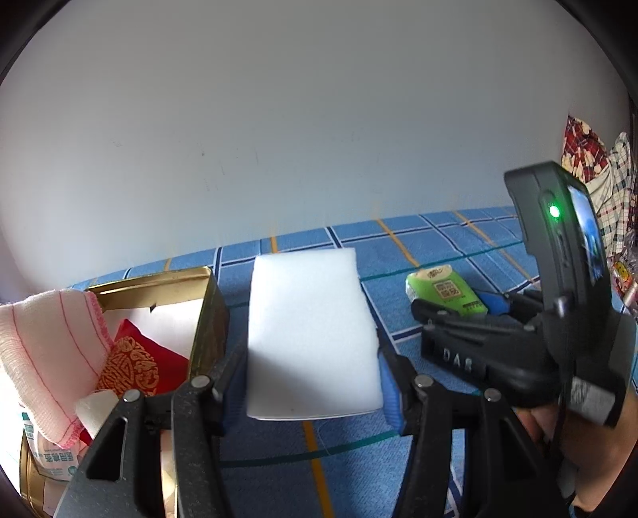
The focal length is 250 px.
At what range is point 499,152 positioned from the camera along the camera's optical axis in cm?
32.6

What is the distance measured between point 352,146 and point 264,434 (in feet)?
1.086

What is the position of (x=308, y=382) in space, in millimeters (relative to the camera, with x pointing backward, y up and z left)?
(-95, -46, 1)

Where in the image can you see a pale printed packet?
(48,458)

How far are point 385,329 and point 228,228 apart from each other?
24.3 centimetres

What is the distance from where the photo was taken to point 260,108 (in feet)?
0.785

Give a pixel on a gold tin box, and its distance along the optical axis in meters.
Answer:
[207,315], 0.178 meters

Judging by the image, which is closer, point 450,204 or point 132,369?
point 132,369

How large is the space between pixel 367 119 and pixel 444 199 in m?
0.199

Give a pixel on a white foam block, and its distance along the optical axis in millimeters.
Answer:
[309, 323], 109 millimeters

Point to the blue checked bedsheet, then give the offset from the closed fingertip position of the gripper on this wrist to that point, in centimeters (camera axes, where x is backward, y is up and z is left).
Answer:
(399, 247), offset (-17.5, 6.8, -11.4)

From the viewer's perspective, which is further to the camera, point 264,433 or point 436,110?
point 436,110

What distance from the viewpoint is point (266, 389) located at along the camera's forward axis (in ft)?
0.307

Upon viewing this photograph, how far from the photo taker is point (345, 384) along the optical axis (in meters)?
0.094

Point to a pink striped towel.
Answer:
(48, 351)

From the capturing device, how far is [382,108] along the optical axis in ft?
0.864

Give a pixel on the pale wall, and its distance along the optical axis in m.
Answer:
[279, 120], 0.254 m

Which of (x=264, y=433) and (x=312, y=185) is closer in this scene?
(x=264, y=433)

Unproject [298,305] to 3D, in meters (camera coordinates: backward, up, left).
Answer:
(-0.114, -0.015, 0.006)

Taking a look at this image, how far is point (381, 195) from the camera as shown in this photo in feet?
1.130

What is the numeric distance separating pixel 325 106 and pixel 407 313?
10.18 inches

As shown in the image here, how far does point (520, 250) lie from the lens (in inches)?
11.18

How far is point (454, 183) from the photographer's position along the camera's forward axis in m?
0.353
